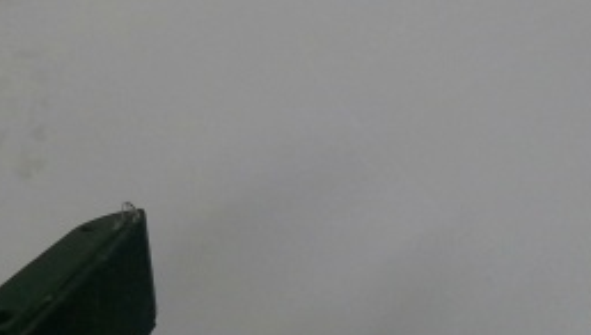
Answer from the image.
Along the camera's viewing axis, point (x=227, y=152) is 0.22 m out.
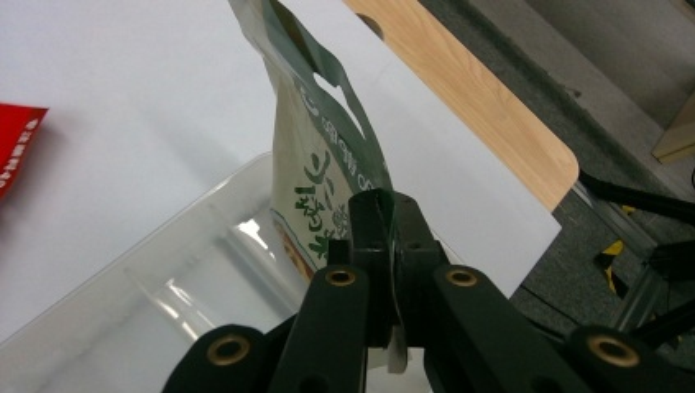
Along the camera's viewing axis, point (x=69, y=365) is 0.20 m out.
